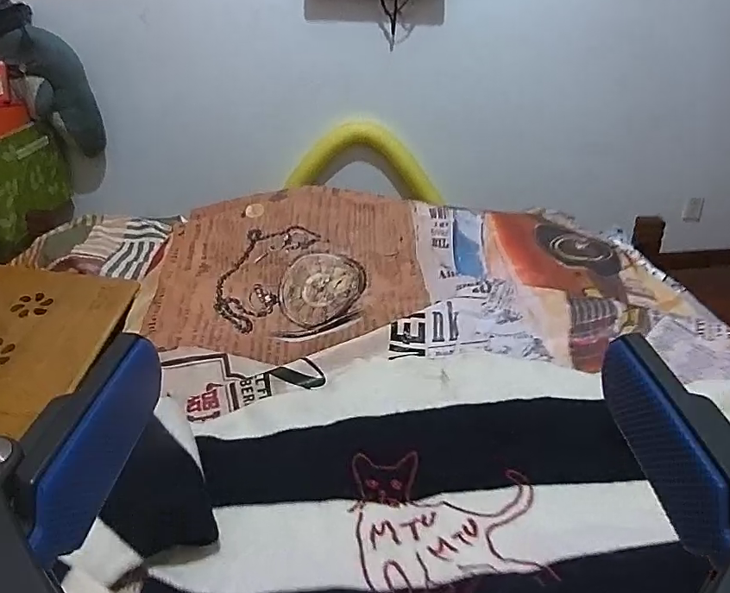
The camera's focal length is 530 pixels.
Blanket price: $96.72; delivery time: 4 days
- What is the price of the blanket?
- The blanket costs $96.72.
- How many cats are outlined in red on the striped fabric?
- One cat.
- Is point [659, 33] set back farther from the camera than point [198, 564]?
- yes
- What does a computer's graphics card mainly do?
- It produces the images that are shown on the screen.
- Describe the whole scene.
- A bed with a newspaper-print cover stands in front of a pale wall, and a black and white striped cloth with a red cat outline lies across the near side. A wooden surface with paw-shaped cutouts is on the left, and a curved yellow foam tube rises behind the bed. Two blue gripper fingers reach in from the sides.
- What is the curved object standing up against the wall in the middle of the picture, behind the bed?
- It is a yellow foam tube, like a pool noodle, bent into an arch.
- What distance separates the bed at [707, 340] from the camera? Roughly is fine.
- 50 cm
